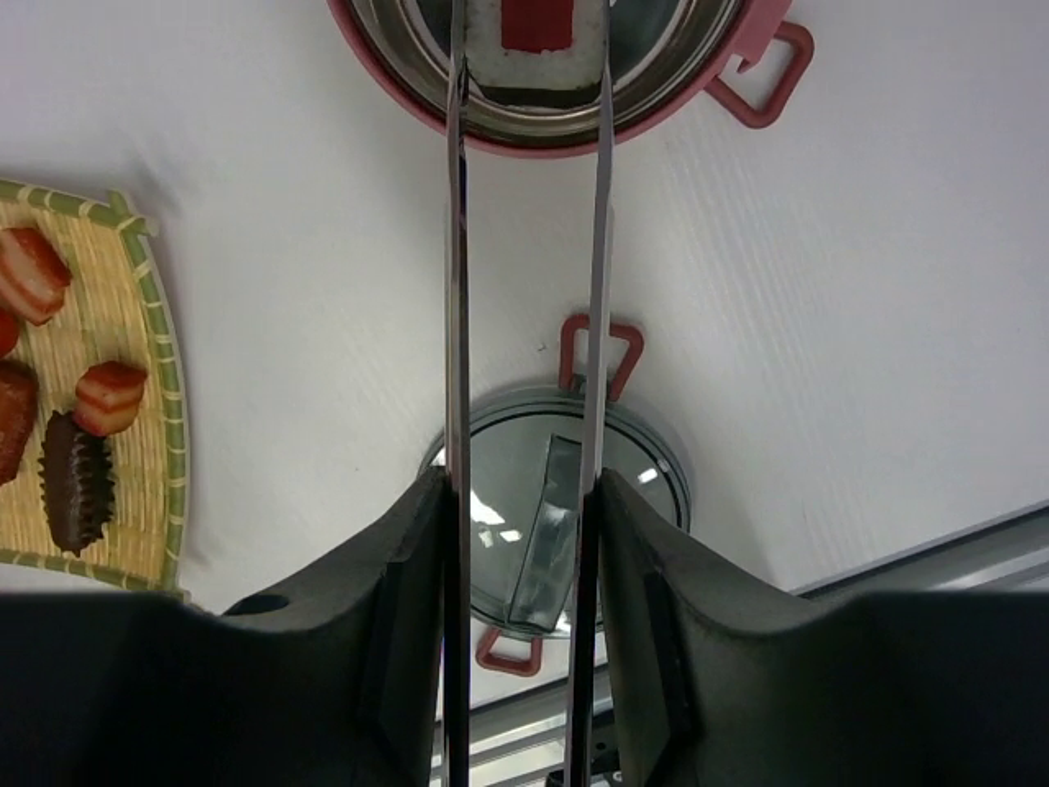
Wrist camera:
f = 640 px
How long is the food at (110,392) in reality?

37mm

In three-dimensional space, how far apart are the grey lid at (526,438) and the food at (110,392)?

194mm

